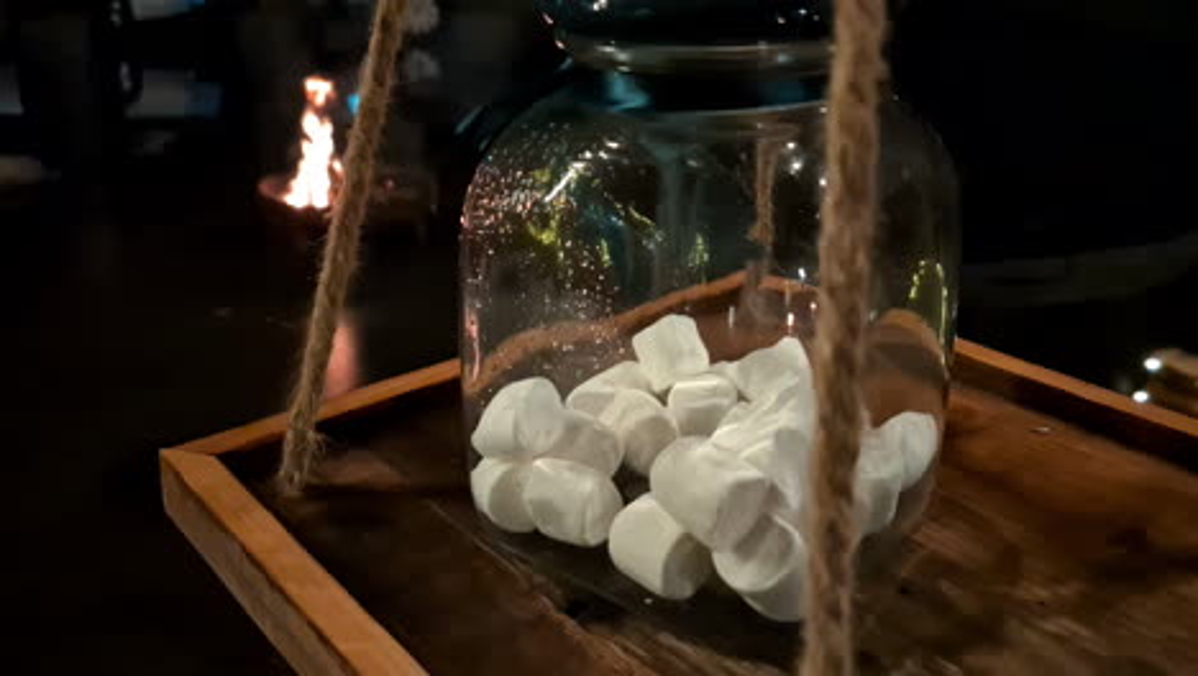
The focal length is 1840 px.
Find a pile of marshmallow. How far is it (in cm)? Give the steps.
Position in the image: (687, 464)
Endpoints: (477, 449), (922, 474)
Size in pixels = √((922 - 477)² + (474 - 449)²) = 446 px
Physical size ≈ 13.4 cm
Depth = focal length × physical size / size in pixels = 1840 × 13.4 / 446 = 55.3 cm
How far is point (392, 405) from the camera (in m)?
0.662
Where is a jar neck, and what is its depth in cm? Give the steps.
Position in the image: (702, 72)
Endpoints: (572, 57), (825, 78)
Size in pixels = √((825 - 572)² + (78 - 57)²) = 254 px
Physical size ≈ 7.5 cm
Depth = focal length × physical size / size in pixels = 1840 × 7.5 / 254 = 54.3 cm
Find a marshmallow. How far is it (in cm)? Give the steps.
Position in the image: (710, 490)
Endpoints: (659, 457), (753, 521)
Size in pixels = √((753 - 659)² + (521 - 457)²) = 114 px
Physical size ≈ 3.1 cm
Depth = focal length × physical size / size in pixels = 1840 × 3.1 / 114 = 50.0 cm
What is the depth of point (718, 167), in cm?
62.4
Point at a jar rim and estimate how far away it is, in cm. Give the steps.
Position in the image: (697, 55)
Endpoints: (559, 44), (828, 60)
Size in pixels = √((828 - 559)² + (60 - 44)²) = 269 px
Physical size ≈ 7.7 cm
Depth = focal length × physical size / size in pixels = 1840 × 7.7 / 269 = 52.7 cm
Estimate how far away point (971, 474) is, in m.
0.621
